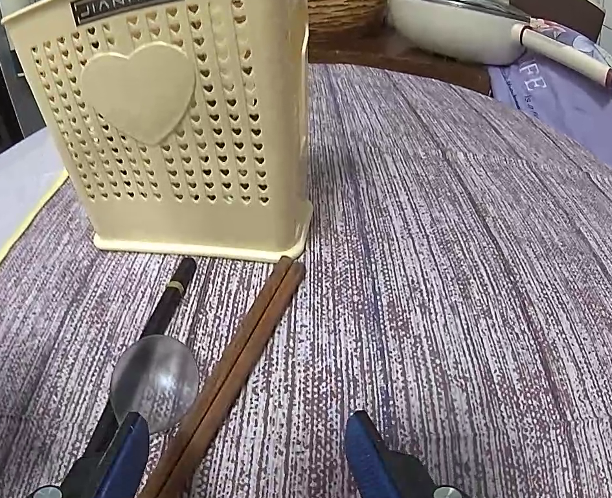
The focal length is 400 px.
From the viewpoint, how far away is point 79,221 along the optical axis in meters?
0.251

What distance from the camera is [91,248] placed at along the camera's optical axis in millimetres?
228

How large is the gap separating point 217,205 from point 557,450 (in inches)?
7.64

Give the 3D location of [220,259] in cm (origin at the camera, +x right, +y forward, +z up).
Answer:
(-4.7, 21.5, -0.5)

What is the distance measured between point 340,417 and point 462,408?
51 millimetres

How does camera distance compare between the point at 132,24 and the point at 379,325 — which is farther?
the point at 379,325

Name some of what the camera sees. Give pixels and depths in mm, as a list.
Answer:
- metal spoon (155, 382): 135 mm
- black chopstick (171, 301): 185 mm
- cream plastic utensil holder (168, 123): 166 mm
- white pan (453, 26): 575 mm

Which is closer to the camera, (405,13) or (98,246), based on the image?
(98,246)

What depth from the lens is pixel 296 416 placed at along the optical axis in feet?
0.468

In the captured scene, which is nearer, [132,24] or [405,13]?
[132,24]

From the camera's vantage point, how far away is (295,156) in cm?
18.3

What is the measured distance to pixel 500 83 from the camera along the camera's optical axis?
60.0cm

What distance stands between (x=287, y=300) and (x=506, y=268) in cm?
12.7

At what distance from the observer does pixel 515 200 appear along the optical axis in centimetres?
26.7

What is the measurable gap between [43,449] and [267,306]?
4.76 inches

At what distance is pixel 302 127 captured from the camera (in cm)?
19.5

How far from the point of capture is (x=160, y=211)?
204 millimetres

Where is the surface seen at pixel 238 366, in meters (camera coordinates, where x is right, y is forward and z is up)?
(-0.027, 0.156, -0.048)
